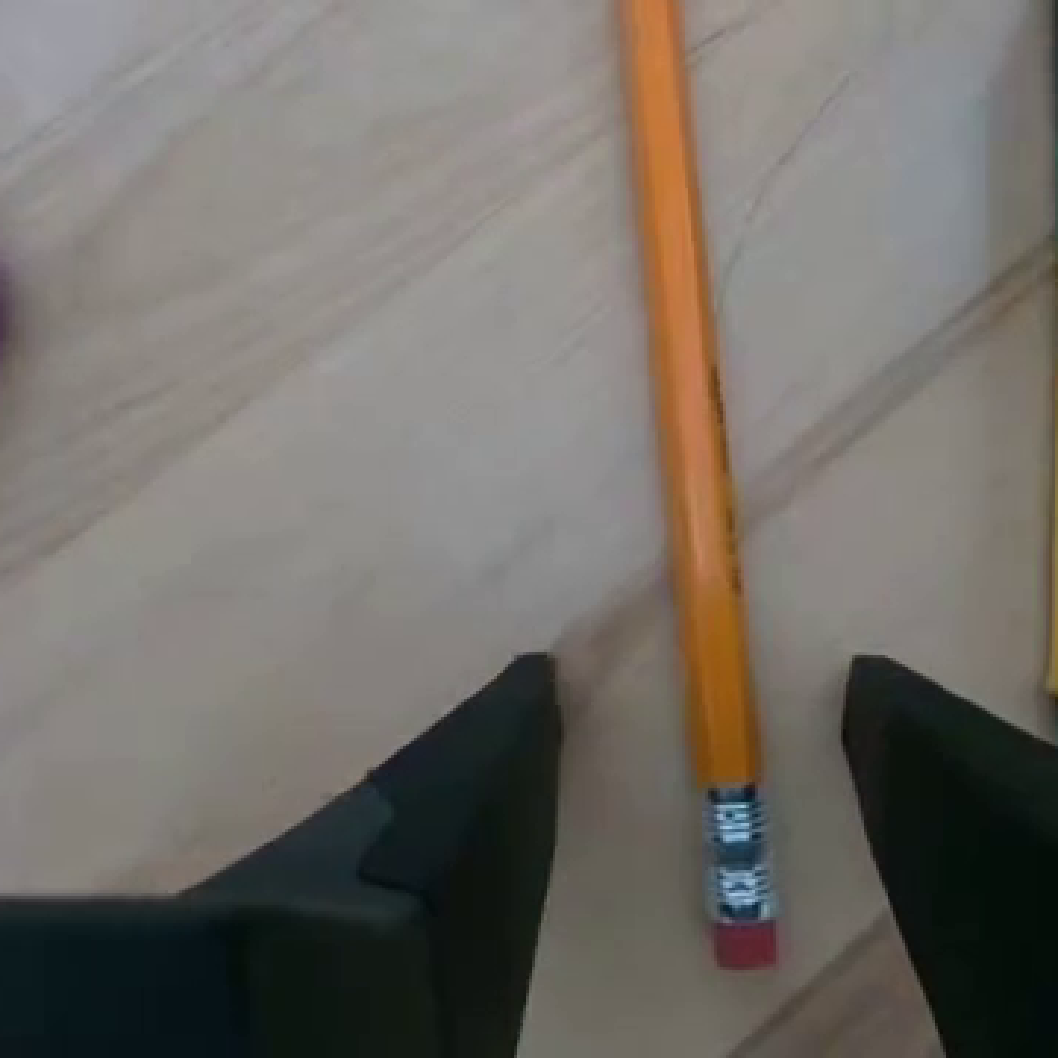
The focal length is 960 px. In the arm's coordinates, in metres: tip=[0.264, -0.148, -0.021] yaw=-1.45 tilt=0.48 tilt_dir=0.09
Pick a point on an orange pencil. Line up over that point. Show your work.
Orange pencil: pixel (686, 442)
Going straight down, the gripper lands at: (709, 703)
Gap right in the image: about -0.003 m
Gap up in the image: about 0.029 m
Image right, in the arm's axes = (cos(yaw), sin(yaw)) = (cos(-1.45), sin(-1.45)) = (0.121, -0.993)
Image up, in the arm's axes = (-sin(yaw), cos(yaw)) = (0.993, 0.121)
Move = gap right * image right + gap up * image up = -0.003 * (0.121, -0.993) + 0.029 * (0.993, 0.121) = (0.028, 0.006) m
Target = tip + move = (0.264, -0.148) + (0.028, 0.006) = (0.292, -0.142) m
Length of the move = sqrt(0.028^2 + 0.006^2) = 0.029 m
Lined up before the move (within 0.02 m)? 0.029 >= 0.02, so no
